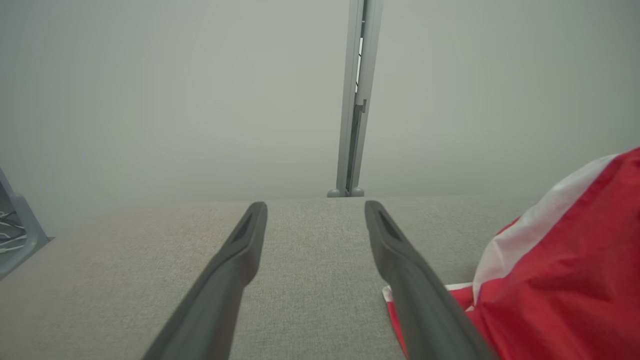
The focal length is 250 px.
camera proximity pixel (234,249) vs pixel (521,17): pixel (234,249)
pixel (45,206) camera depth (cm): 71.7
distance camera to pixel (457,115) (cm): 68.7
pixel (70,88) camera range (cm): 57.1
